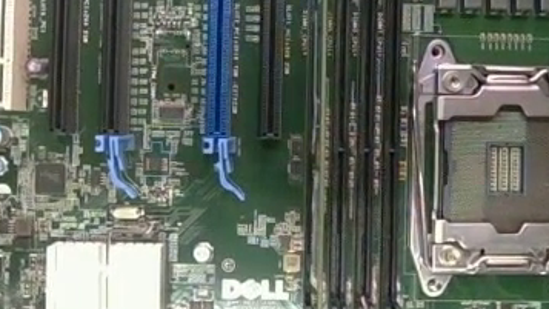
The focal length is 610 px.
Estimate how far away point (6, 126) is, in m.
0.241
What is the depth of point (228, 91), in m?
0.241
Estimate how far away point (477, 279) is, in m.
0.246
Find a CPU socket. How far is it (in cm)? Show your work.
Position in the image: (509, 202)
Edge pixels: (510, 66), (510, 274)
Size in the image = 274 - 66 = 208 px
Real size ≈ 8.4 cm
Depth = focal length × real size / size in the image = 610 × 8.4 / 208 = 24.6 cm
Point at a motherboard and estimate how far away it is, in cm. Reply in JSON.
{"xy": [349, 60], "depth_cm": 24.5}
